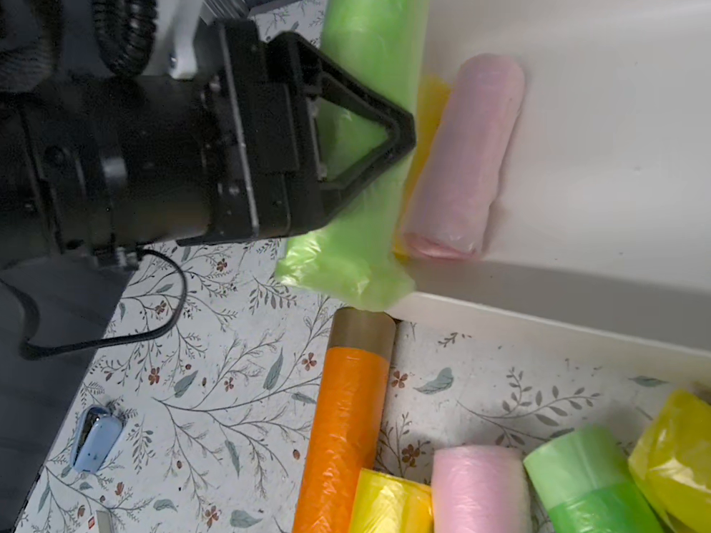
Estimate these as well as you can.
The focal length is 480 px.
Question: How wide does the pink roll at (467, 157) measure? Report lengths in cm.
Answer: 4.8 centimetres

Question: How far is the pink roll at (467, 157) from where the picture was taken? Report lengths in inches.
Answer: 12.5 inches

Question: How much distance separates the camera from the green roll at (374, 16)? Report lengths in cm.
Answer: 21.1 centimetres

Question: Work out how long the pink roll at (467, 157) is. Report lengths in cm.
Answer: 14.3 centimetres

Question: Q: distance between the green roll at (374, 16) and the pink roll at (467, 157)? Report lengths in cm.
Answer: 12.8 centimetres

